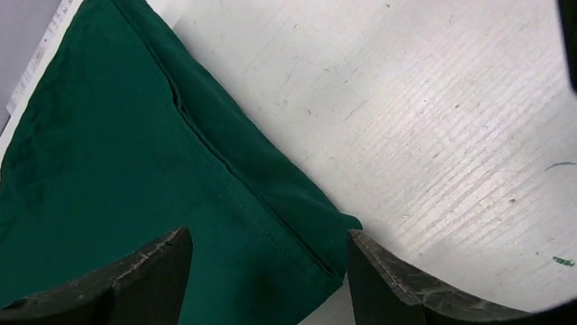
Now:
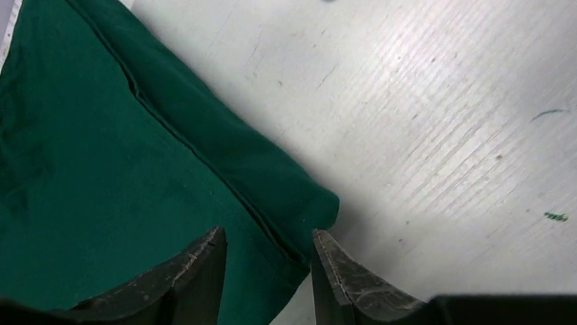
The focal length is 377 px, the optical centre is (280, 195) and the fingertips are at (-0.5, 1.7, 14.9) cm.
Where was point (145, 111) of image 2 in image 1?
[185, 124]
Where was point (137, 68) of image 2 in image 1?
[181, 83]
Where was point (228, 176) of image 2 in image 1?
[260, 192]
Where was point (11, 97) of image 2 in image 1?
[50, 95]
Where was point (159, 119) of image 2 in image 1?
[197, 133]
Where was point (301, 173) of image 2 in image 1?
[322, 197]
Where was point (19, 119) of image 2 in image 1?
[53, 115]
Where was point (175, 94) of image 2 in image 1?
[211, 109]
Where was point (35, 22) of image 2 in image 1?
[86, 30]
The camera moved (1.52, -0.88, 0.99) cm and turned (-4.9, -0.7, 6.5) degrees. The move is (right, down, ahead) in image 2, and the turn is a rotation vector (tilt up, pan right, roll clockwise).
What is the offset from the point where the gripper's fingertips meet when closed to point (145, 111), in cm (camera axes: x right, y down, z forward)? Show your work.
In image 1: (185, 124)
Lens distortion: small
With the camera's turn undone = (185, 124) rotated by (4.9, 0.7, -6.5) degrees = (179, 102)
Shift in x = 179 - 145 = 34 px
Pixels from centre = 179 - 280 = -101 px
Depth = (focal length * move right - pixels from centre * move ahead) / shift = (377 * 1.52 - (-101) * 0.99) / 34 = (573.04 - (-99.99)) / 34 = 673.03 / 34 = 19.8 cm
Right of the camera = (x - centre x) * depth / focal length = (145 - 280) * 19.8 / 377 = -7.1 cm
Down from the camera = (y - centre y) * depth / focal length = (111 - 195) * 19.8 / 377 = -4.4 cm
Offset = (right, down, depth) - fingertips = (-7.1, -4.4, 19.8) - (-0.5, 1.7, 14.9) = (-6.6, -6.1, 4.9) cm
Would the fingertips close on that exact spot? no
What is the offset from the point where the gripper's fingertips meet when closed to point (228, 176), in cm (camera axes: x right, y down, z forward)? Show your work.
In image 1: (260, 192)
Lens distortion: small
With the camera's turn undone = (260, 192) rotated by (4.9, 0.7, -6.5) degrees = (262, 162)
Shift in x = 262 - 228 = 34 px
Pixels from centre = 262 - 280 = -18 px
Depth = (focal length * move right - pixels from centre * move ahead) / shift = (377 * 1.52 - (-18) * 0.99) / 34 = (573.04 - (-17.82)) / 34 = 590.86 / 34 = 17.4 cm
Right of the camera = (x - centre x) * depth / focal length = (228 - 280) * 17.4 / 377 = -2.4 cm
Down from the camera = (y - centre y) * depth / focal length = (176 - 195) * 17.4 / 377 = -0.9 cm
Offset = (right, down, depth) - fingertips = (-2.4, -0.9, 17.4) - (-0.5, 1.7, 14.9) = (-1.9, -2.6, 2.5) cm
Would the fingertips close on that exact spot? no
